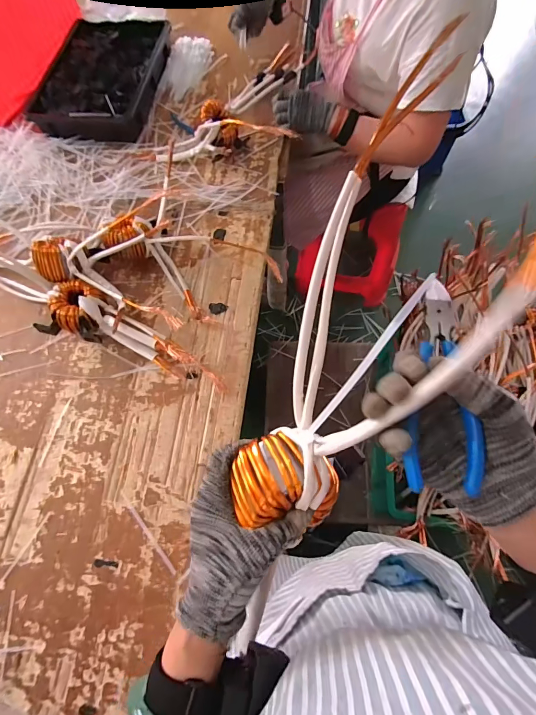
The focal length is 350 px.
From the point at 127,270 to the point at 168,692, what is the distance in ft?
1.979

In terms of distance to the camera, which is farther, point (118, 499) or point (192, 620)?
point (118, 499)

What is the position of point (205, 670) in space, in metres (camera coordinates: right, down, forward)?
(-0.044, 0.220, 0.249)

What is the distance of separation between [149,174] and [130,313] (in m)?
0.347

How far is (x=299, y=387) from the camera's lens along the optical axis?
0.282 m

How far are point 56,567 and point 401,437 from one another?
0.525 meters

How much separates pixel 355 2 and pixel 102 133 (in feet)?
2.017

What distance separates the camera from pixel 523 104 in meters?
1.933

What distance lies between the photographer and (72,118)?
30.31 inches

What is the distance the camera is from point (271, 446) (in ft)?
0.921

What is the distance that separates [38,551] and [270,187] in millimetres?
747

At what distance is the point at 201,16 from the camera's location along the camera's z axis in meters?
0.998

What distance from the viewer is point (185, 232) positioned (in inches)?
26.99

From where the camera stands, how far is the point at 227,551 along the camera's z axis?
10.11 inches

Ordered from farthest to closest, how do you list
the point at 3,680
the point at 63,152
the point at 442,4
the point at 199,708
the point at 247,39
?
the point at 247,39 > the point at 63,152 > the point at 442,4 > the point at 3,680 > the point at 199,708

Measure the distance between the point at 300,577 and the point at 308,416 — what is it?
265 mm

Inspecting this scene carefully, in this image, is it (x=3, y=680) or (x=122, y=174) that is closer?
(x=3, y=680)

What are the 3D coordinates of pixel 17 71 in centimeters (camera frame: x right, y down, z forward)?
(-56.8, -64.8, 80.5)

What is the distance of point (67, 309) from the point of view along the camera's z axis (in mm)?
560

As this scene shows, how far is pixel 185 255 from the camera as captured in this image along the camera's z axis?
673mm

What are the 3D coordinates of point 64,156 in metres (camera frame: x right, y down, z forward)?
(-0.450, -0.444, 0.785)

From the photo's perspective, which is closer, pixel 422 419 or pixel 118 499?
pixel 422 419

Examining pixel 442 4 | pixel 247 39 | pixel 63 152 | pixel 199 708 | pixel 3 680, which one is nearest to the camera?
pixel 199 708
